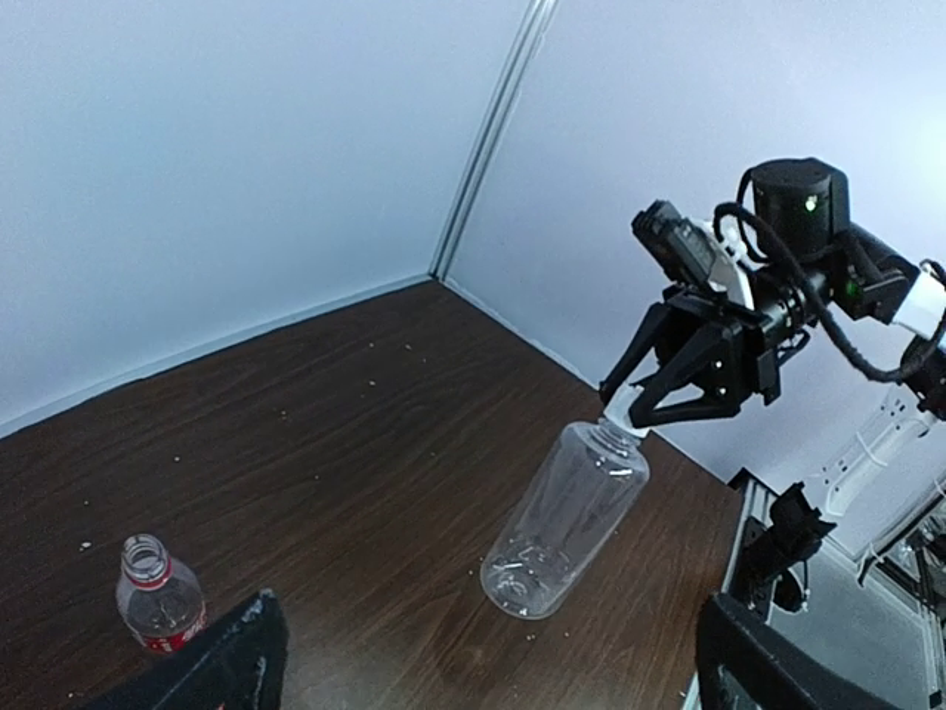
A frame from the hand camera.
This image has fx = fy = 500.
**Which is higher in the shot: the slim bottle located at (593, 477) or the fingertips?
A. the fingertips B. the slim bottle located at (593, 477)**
B.

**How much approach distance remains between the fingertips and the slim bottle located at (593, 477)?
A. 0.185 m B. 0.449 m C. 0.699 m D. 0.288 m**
A.

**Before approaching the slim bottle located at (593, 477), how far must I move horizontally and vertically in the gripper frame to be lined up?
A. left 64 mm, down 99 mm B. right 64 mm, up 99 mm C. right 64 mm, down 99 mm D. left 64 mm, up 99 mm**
C.

